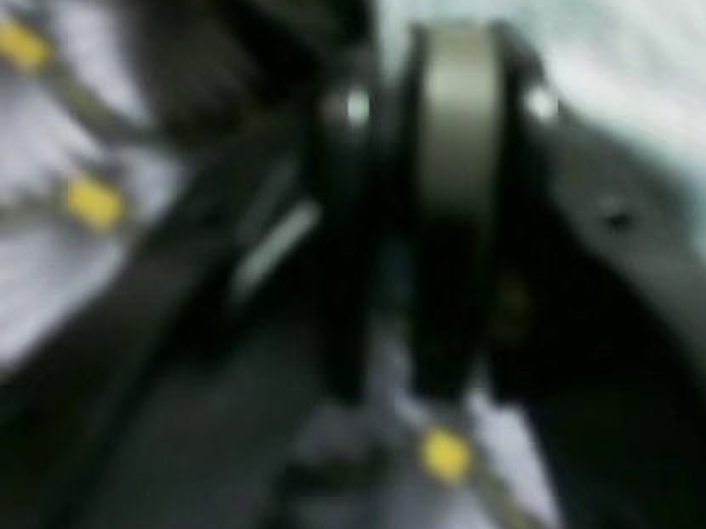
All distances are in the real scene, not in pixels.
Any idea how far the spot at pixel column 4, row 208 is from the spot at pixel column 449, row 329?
7 centimeters
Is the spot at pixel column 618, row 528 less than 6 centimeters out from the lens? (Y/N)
N
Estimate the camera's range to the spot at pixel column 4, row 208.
14 centimeters
